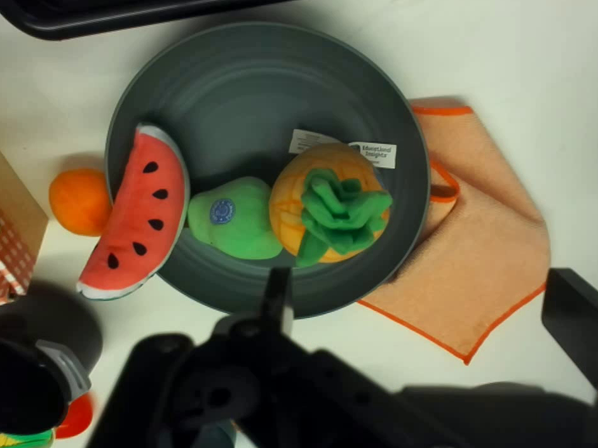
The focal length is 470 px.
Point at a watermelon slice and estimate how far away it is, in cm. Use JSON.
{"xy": [145, 222], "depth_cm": 34.1}
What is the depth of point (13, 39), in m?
0.338
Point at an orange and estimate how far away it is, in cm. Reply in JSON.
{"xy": [77, 190], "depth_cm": 35.8}
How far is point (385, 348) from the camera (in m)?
0.490
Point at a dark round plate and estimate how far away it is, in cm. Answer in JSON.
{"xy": [253, 80], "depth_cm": 34.4}
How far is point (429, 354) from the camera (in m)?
0.495
